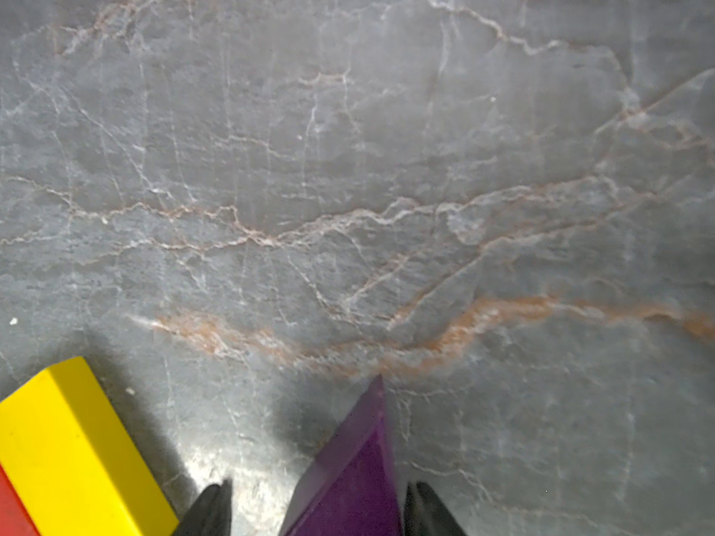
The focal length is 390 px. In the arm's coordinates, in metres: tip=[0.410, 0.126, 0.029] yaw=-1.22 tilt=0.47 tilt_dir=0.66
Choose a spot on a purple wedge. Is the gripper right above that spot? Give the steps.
Purple wedge: at (350, 535)
Going straight down, the gripper lands at: (319, 502)
Gap right in the picture ≈ 0.009 m
Gap up in the picture ≈ 0.000 m
Picture right, in the arm's axes = (cos(yaw), sin(yaw)) = (cos(-1.22), sin(-1.22)) = (0.344, -0.939)
Picture up, in the arm's axes = (-sin(yaw), cos(yaw)) = (0.939, 0.344)
Move = gap right · picture right + gap up · picture up = 0.009 · (0.344, -0.939) + 0.000 · (0.939, 0.344) = (0.003, -0.008) m
New position = tip + move = (0.410, 0.126) + (0.003, -0.008) = (0.413, 0.118) m
Distance to move = √(0.003² + (-0.008)²) = 0.009 m
Lined up (within 0.02 m)? 0.009 < 0.02, so yes
